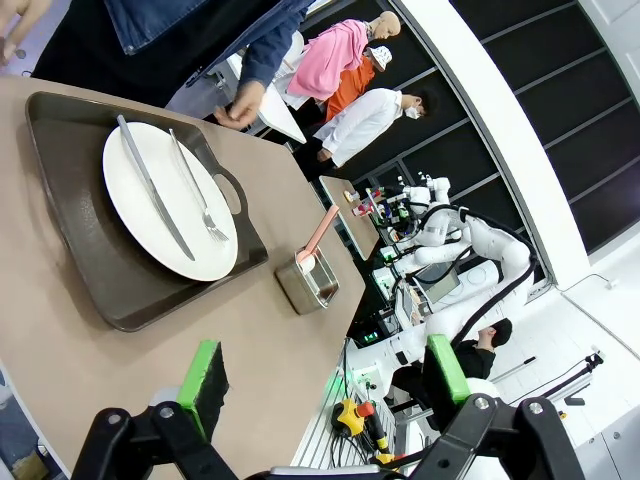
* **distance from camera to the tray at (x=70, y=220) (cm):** 30.8
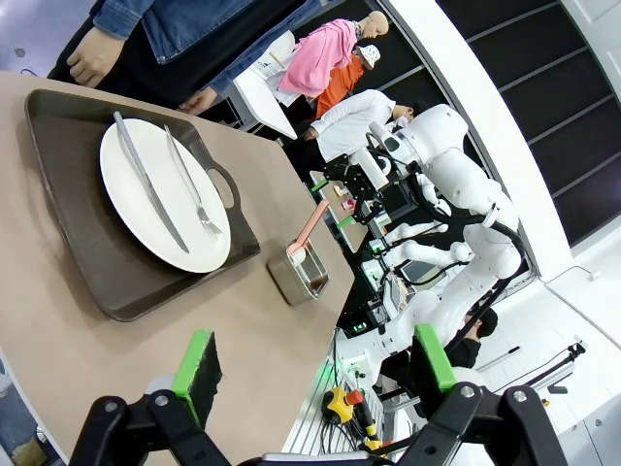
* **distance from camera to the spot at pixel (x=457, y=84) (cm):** 423.0
